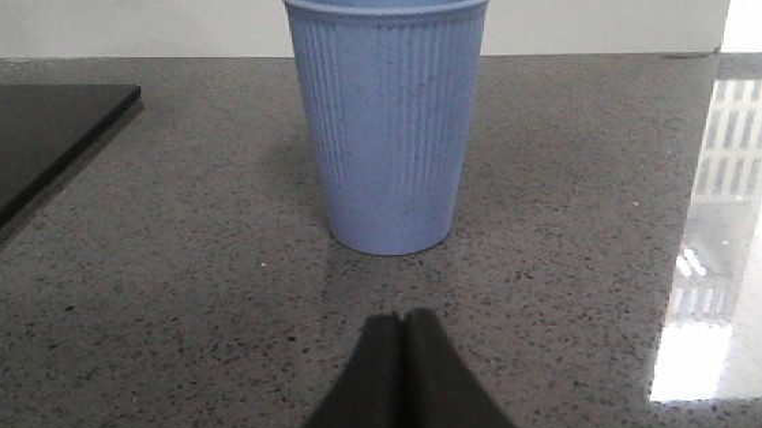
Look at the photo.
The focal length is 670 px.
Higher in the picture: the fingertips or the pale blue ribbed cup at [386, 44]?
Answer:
the pale blue ribbed cup at [386, 44]
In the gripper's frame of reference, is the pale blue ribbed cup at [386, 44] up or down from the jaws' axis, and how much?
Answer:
0.034 m up
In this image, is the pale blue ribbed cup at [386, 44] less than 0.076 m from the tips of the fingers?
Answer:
no
